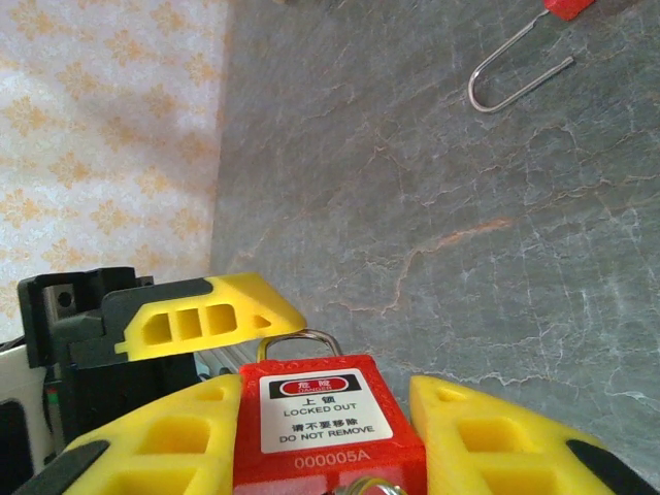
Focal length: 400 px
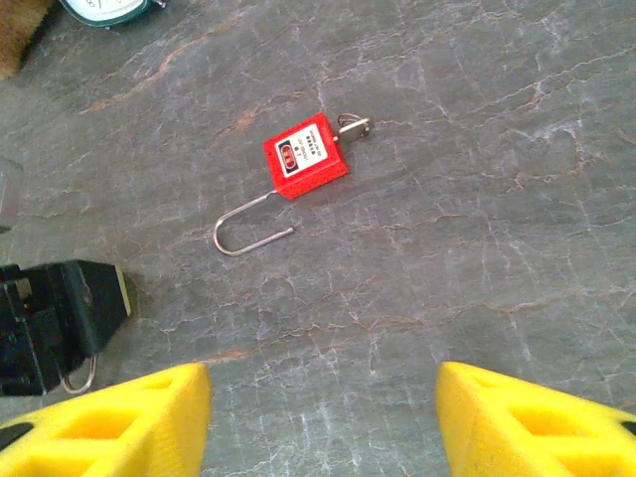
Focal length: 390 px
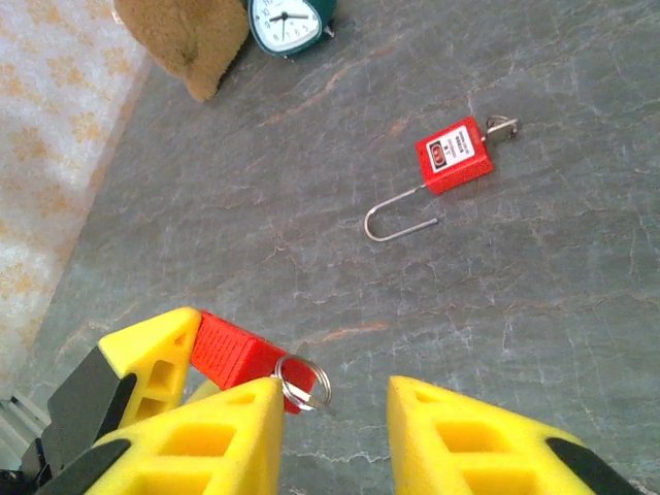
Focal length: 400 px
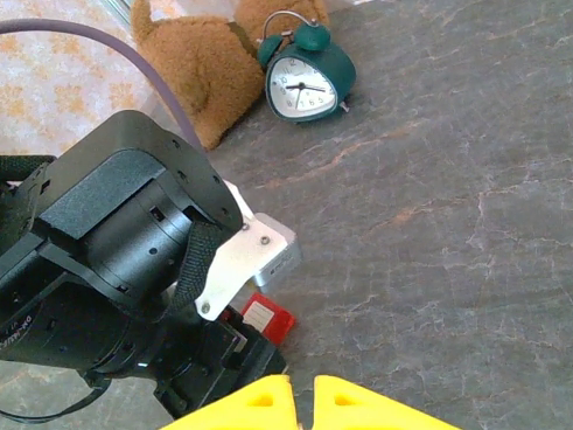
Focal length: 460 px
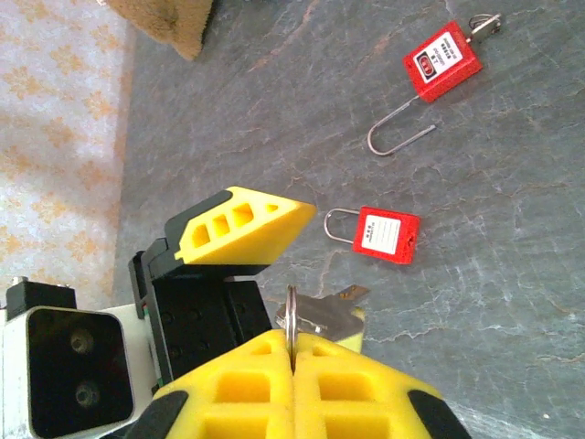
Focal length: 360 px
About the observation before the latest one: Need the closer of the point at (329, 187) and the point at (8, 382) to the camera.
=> point at (329, 187)
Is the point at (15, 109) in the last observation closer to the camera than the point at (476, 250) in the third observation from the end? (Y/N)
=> N
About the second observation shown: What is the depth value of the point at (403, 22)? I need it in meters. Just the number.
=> 0.266
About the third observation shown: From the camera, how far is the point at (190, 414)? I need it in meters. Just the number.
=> 0.072
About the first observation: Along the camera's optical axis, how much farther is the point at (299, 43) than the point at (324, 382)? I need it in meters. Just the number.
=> 0.355
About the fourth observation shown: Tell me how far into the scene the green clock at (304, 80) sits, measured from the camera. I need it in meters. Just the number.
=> 0.475
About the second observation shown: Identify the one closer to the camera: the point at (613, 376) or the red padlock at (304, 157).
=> point at (613, 376)
